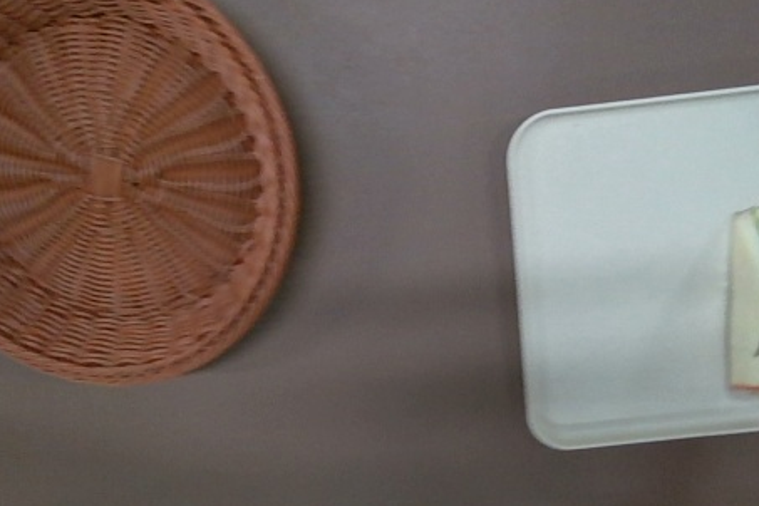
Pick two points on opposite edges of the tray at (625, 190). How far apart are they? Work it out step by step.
Actual span ≈ 26.8 cm
Edges: (724, 91), (757, 429)
Apparent span = sqrt((757 - 724)^2 + (429 - 91)^2) = 340 px
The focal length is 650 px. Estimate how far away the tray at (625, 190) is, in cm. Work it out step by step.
Depth = focal length * actual span / apparent span = 650 * 26.8 / 340 = 51.2 cm
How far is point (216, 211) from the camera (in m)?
0.480
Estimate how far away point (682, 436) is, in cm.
53.1
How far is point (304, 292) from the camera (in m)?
0.509
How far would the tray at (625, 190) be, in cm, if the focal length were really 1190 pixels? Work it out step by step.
Depth = focal length * actual span / apparent span = 1190 * 26.8 / 340 = 93.8 cm
